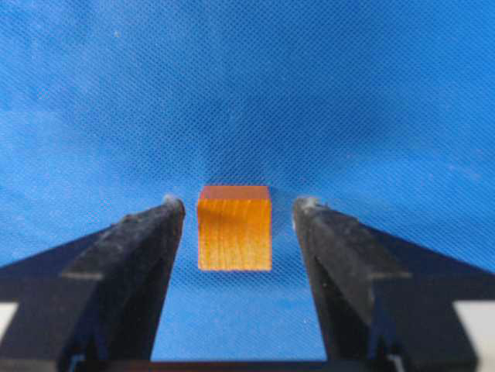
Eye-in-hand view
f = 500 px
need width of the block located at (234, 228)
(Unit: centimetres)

2.4 cm

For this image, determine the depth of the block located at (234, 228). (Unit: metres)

Approximately 0.166 m.

